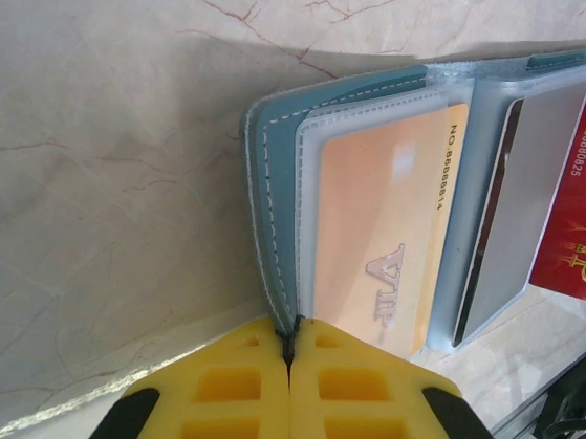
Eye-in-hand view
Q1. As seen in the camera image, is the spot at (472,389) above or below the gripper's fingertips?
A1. below

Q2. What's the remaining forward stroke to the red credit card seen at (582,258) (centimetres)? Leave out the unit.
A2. 6.0

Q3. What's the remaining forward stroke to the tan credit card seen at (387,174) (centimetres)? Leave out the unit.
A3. 1.7

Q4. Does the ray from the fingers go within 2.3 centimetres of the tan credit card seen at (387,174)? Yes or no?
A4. no

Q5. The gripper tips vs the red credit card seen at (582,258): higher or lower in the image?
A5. lower

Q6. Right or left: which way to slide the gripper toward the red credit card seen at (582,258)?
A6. right

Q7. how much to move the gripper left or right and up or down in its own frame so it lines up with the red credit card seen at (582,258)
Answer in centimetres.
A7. right: 11.3; down: 2.0

